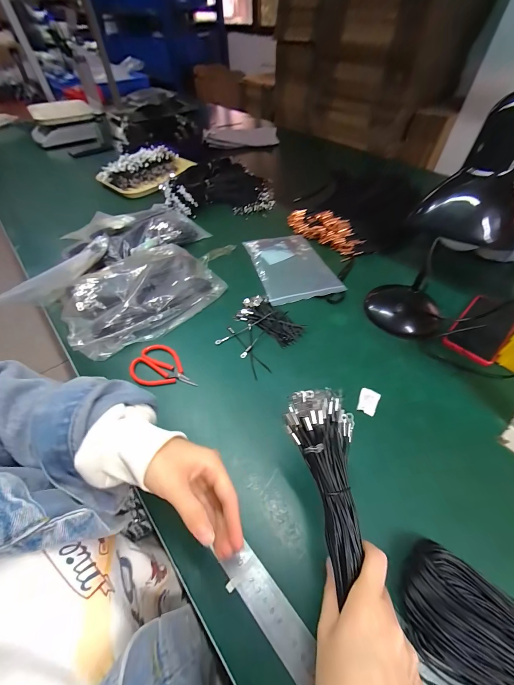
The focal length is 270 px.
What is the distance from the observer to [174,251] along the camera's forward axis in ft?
1.855

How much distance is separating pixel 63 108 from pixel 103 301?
1.242 meters

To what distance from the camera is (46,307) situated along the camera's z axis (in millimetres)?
531

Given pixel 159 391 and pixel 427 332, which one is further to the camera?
pixel 427 332

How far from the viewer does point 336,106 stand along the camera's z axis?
155.9 cm

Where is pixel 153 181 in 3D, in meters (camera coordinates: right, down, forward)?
(-0.340, -0.526, 0.884)

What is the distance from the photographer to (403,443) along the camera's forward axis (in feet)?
1.283

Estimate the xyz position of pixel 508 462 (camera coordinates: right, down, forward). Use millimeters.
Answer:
(324, 154, 348)

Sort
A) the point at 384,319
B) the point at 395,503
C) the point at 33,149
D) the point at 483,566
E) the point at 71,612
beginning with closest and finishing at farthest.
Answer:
the point at 71,612, the point at 483,566, the point at 395,503, the point at 384,319, the point at 33,149

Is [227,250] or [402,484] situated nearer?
[402,484]

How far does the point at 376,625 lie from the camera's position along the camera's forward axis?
188 millimetres

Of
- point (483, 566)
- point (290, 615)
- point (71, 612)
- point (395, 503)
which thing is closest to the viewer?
point (71, 612)

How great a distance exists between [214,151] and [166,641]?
4.448 feet

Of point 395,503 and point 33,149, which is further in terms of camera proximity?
point 33,149

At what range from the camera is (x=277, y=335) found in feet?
1.572

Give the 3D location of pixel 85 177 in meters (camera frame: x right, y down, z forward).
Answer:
(-0.700, -0.675, 1.102)

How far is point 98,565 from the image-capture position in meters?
0.203

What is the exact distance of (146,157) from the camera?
90.5 cm

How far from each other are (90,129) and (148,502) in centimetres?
145.2

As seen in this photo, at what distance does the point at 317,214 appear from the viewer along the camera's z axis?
0.659m

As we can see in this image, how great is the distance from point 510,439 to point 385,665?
326 millimetres

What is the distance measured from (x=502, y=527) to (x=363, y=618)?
241 millimetres

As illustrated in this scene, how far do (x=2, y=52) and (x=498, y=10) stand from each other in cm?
272.7
